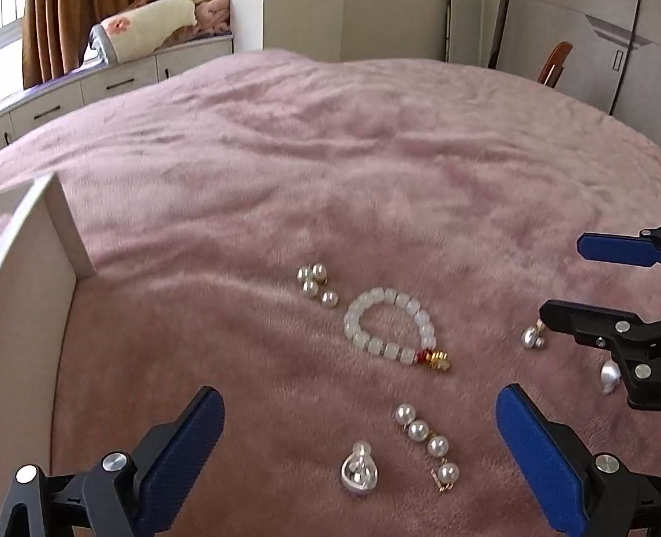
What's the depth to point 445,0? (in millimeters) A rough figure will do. Around 1584 mm
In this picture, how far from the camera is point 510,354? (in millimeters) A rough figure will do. Around 210 mm
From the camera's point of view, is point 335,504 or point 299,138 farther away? Point 299,138
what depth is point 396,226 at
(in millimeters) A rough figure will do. Around 295 mm
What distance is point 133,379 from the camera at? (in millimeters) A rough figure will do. Around 189 mm
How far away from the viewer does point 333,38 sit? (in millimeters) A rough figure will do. Around 1335 mm
